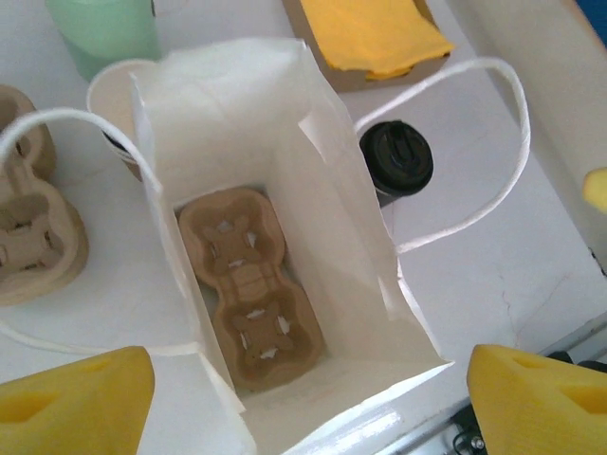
Which side edge of the image does the brown cardboard cup carrier fail to be nearer to than the black-lidded takeout coffee, right or left?
[A] left
[B] right
-> B
Looking from the camera, where would a wedge on the black-lidded takeout coffee stop it from drifting sideways into the brown cardboard cup carrier, left or right?
[A] left
[B] right
-> A
